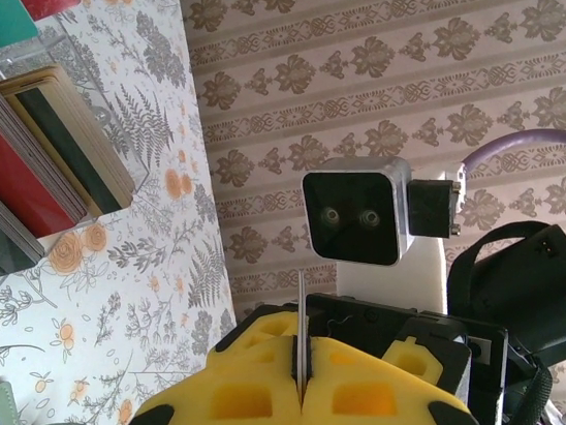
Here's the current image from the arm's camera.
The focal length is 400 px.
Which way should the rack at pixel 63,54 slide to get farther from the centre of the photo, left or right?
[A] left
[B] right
A

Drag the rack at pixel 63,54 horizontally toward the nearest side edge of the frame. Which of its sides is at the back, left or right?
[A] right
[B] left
A

